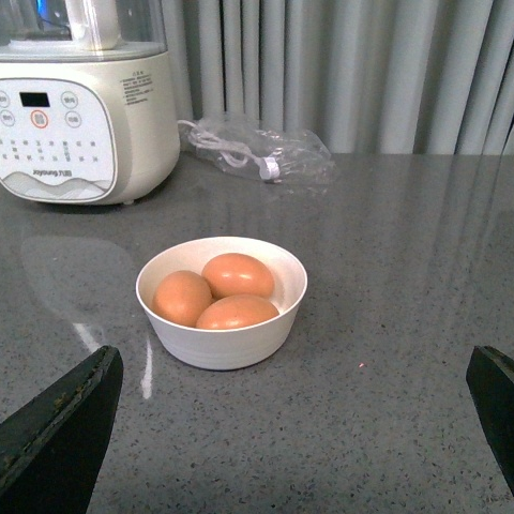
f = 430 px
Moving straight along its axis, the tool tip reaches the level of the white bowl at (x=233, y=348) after 12.6 centimetres.
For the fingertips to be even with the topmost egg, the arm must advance 19.6 centimetres.
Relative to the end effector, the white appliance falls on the left.
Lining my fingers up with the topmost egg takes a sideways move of 2.4 centimetres to the left.
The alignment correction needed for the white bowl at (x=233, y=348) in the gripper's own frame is 2.0 centimetres to the left and 10.8 centimetres down.
